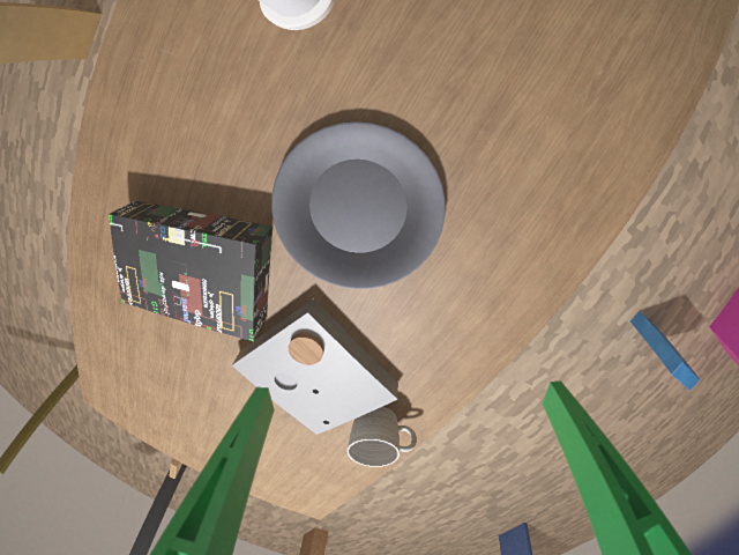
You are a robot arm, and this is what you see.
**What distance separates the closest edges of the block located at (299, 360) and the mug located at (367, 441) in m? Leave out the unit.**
0.013

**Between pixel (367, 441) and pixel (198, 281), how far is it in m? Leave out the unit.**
0.430

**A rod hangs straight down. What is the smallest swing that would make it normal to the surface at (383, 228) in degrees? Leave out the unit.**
0

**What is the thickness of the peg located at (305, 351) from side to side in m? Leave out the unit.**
0.053

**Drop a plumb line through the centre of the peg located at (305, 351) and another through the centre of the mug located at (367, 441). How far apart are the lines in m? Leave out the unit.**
0.230

